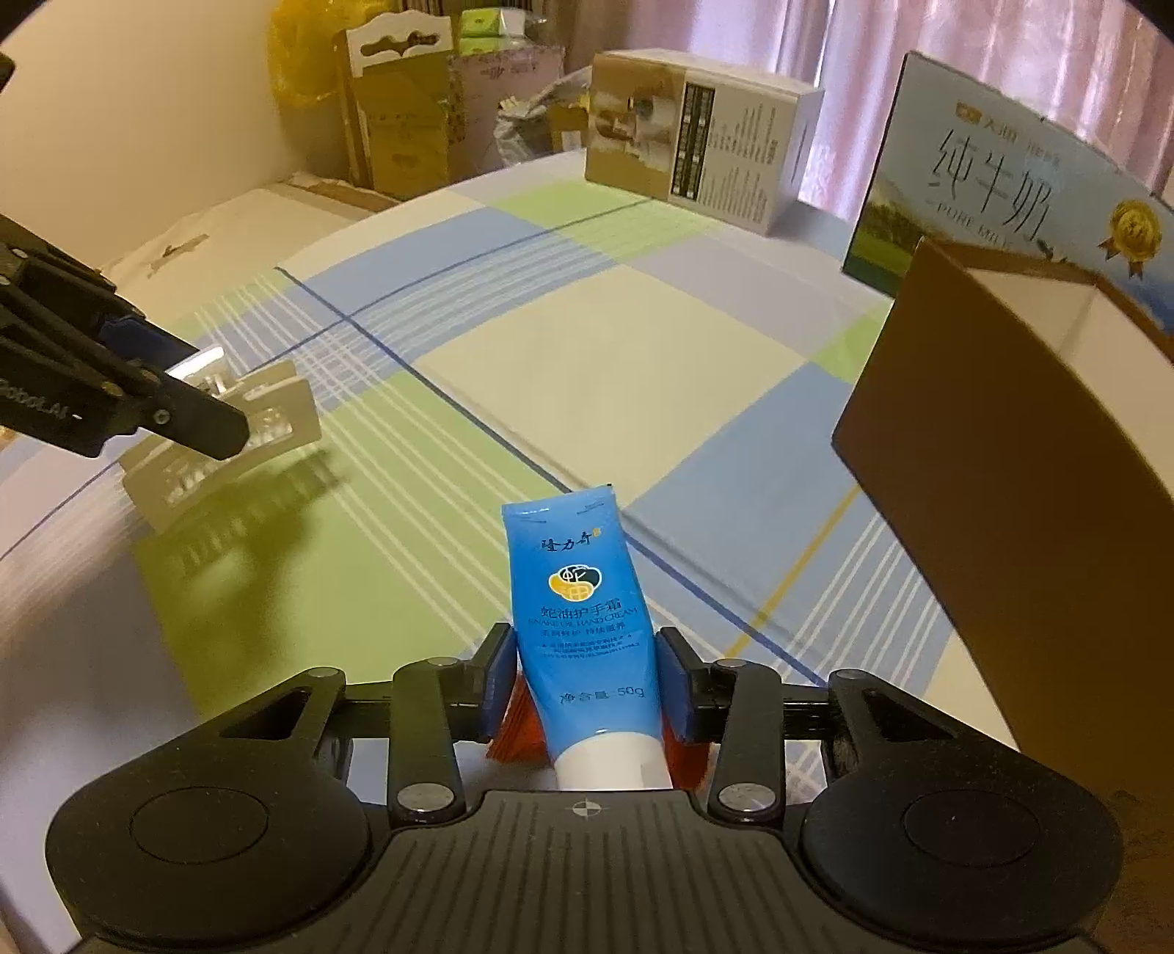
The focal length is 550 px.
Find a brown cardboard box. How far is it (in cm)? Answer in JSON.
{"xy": [1004, 425], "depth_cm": 15.5}
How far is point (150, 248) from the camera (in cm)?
101.0
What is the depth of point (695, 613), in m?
0.20
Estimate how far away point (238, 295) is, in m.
0.32
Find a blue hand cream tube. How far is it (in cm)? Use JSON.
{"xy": [580, 614], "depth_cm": 13.8}
